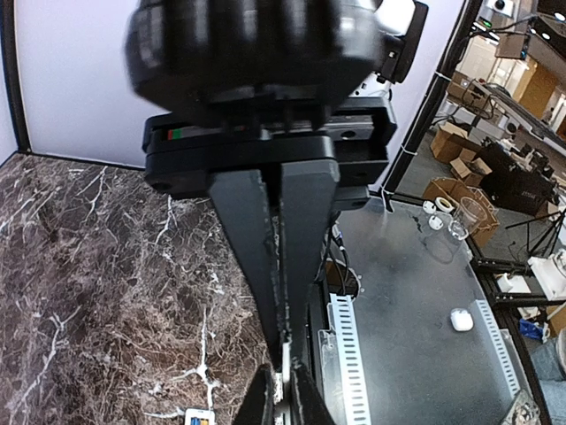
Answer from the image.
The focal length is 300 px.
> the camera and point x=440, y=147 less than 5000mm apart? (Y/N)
Y
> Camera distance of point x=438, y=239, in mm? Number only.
700
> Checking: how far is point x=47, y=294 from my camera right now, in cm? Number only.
37.2
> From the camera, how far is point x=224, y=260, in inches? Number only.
20.4
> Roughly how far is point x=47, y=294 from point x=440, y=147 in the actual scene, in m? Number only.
3.615
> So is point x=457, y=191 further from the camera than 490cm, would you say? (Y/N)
N
